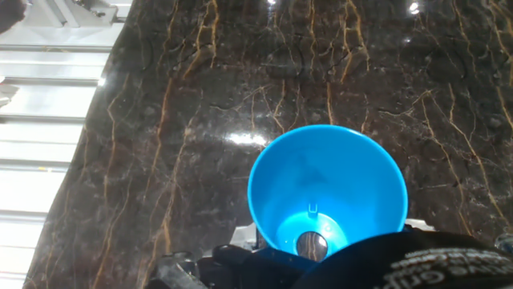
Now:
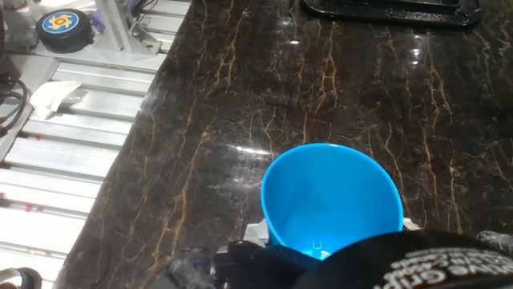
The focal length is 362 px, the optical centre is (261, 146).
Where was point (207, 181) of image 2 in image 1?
[198, 202]
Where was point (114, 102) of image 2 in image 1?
[56, 98]
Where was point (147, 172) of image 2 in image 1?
[110, 200]
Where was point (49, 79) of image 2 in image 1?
out of view
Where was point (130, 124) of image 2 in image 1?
[80, 127]
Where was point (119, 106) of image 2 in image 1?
[64, 103]
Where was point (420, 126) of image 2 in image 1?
[492, 85]
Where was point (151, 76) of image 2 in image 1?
[106, 55]
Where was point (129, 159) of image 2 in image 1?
[81, 182]
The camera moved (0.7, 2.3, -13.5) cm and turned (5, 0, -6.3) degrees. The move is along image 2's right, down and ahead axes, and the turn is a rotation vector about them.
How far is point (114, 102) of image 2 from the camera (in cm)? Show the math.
Match in image 1: (56, 98)
Lens distortion: small
With the camera's turn undone = (56, 98) rotated by (-5, 0, 6.3) degrees = (63, 108)
Disparity in x = 63 - 114 = -51 px
Pixels from centre = 63 - 261 = -198 px
Depth = (focal length · move right - pixels from centre · move ahead) / disparity = (362 · 0.7 - (-198) · (-13.5)) / (-51) = (253.4 - 2673) / (-51) = -2419.6 / (-51) = 47.4 cm
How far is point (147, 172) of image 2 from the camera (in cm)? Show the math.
Match in image 1: (110, 200)
Lens distortion: small
With the camera's turn undone = (110, 200) rotated by (-5, 0, 6.3) degrees = (101, 215)
Disparity in x = 101 - 147 = -46 px
Pixels from centre = 101 - 261 = -160 px
Depth = (focal length · move right - pixels from centre · move ahead) / disparity = (362 · 0.7 - (-160) · (-13.5)) / (-46) = (253.4 - 2160) / (-46) = -1906.6 / (-46) = 41.4 cm
